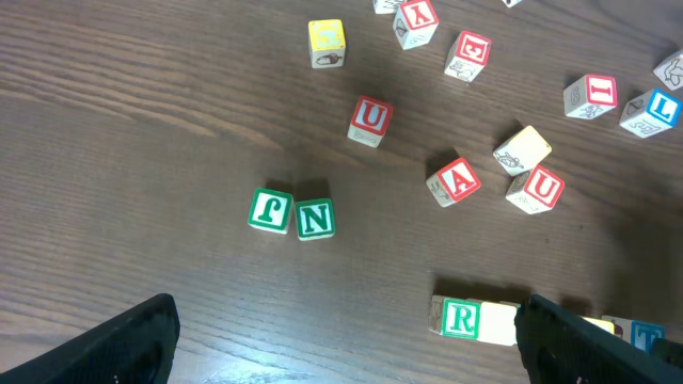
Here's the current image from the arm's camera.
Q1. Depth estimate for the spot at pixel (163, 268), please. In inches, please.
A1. I'd say 11.2 in.

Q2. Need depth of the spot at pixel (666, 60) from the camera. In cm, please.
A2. Roughly 35.9 cm.

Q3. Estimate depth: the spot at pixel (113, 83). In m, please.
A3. Maybe 0.313 m.

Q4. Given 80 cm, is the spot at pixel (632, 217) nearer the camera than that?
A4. yes

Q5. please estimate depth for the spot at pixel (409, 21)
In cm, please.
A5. 31.7 cm or so.

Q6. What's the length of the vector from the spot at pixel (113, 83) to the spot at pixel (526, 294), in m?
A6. About 0.419 m apart.

